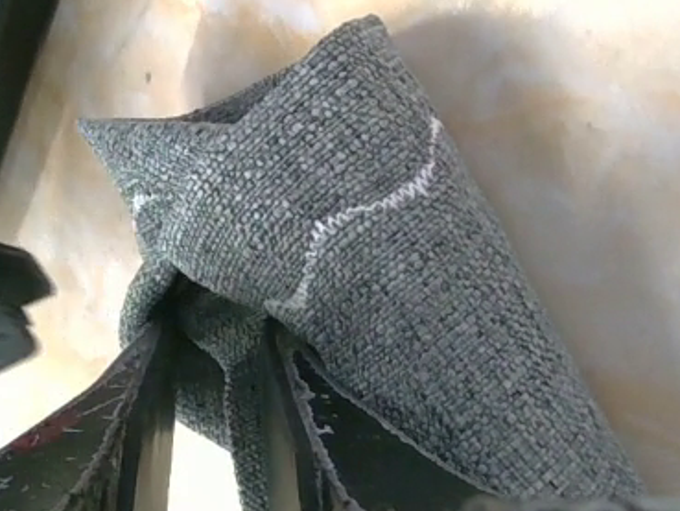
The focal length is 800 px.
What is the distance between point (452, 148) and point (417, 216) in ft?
0.039

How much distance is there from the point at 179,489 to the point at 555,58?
0.145 metres

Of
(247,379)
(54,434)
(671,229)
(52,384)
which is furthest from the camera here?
(52,384)

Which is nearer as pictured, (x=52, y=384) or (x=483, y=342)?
(x=483, y=342)

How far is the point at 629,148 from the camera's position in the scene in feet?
0.360

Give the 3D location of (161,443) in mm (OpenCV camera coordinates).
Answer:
(-30, 32, 132)

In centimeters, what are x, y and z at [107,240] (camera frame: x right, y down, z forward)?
(-6.1, -0.4, 20.2)

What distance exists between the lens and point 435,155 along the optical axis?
0.116 metres

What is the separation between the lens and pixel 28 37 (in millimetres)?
194

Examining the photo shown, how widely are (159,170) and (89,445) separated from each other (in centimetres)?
5.2

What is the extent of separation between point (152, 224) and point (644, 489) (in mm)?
83

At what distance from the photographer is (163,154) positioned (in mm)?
124

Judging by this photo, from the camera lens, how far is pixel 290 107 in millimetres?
114

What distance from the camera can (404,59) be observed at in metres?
0.130

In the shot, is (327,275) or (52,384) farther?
(52,384)

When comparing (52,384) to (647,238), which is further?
(52,384)

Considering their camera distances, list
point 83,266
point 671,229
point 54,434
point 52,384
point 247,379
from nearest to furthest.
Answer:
1. point 54,434
2. point 671,229
3. point 247,379
4. point 83,266
5. point 52,384

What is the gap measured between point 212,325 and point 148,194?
0.088 ft

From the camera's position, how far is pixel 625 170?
4.36 inches

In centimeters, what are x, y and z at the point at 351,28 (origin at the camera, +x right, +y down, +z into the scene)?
(0.1, -3.3, 11.6)

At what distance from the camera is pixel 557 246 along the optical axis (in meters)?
0.120

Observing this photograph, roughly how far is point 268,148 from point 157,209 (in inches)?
0.91

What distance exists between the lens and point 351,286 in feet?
0.379
